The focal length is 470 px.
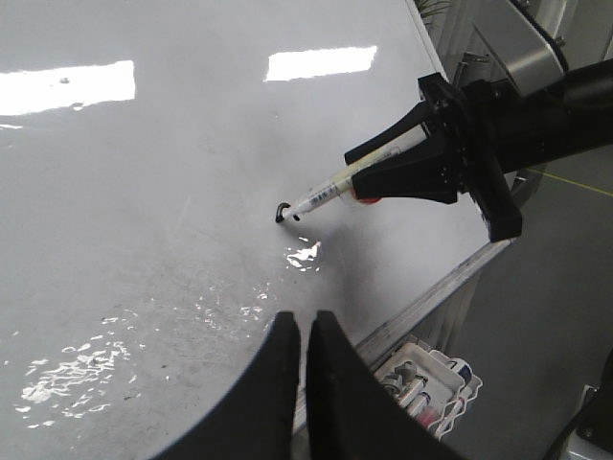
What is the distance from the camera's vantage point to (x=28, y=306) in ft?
0.790

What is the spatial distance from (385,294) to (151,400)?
23.1 cm

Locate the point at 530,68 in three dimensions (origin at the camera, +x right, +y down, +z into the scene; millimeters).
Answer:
(122, -78, 262)

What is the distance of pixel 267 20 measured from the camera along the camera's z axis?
0.431m

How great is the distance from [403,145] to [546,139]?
0.089 metres

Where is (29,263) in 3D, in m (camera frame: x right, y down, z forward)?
(-0.144, 0.027, 0.247)

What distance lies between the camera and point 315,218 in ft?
1.312

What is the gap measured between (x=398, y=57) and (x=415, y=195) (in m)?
0.296

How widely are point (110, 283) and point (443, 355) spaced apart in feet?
1.970

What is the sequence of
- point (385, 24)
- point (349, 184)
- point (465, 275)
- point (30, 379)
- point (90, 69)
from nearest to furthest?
point (30, 379) → point (90, 69) → point (349, 184) → point (465, 275) → point (385, 24)

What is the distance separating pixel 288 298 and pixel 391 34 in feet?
1.239

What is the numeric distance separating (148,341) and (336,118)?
275mm

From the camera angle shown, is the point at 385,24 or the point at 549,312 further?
the point at 549,312

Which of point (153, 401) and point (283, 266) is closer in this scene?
point (153, 401)

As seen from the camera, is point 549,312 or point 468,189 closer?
point 468,189

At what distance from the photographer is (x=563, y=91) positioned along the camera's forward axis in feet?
0.981

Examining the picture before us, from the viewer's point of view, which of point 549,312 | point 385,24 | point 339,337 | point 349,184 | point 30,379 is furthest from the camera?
point 549,312

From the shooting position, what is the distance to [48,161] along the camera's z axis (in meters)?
0.267

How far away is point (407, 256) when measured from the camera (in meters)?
0.473

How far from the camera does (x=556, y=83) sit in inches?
11.83

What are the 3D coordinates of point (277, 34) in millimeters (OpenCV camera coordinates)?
(-27, -162, 435)

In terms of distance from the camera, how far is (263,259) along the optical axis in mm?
350

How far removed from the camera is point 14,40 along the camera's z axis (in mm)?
273
